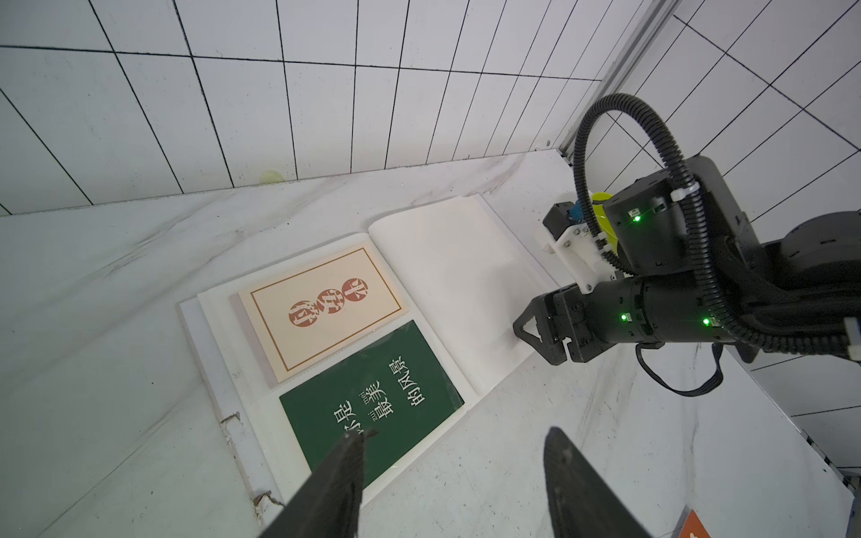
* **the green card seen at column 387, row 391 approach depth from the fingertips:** 15.1 centimeters
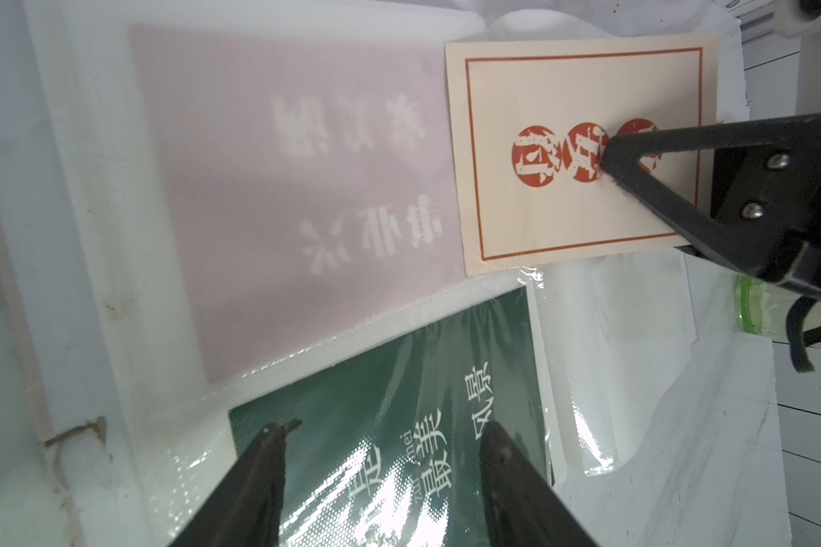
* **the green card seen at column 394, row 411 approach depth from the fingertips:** 3.5 centimeters
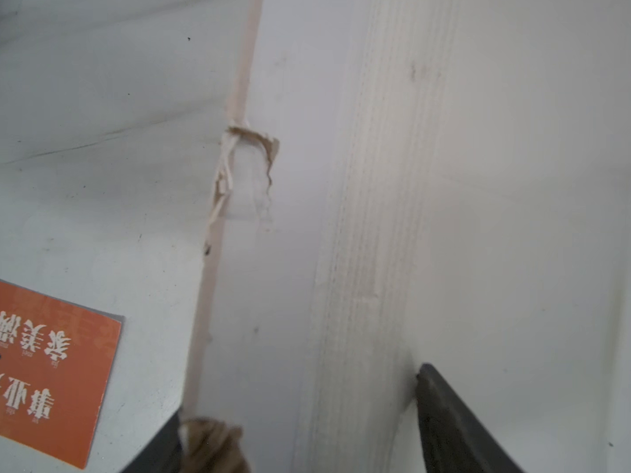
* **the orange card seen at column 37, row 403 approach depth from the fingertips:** 7.4 centimeters
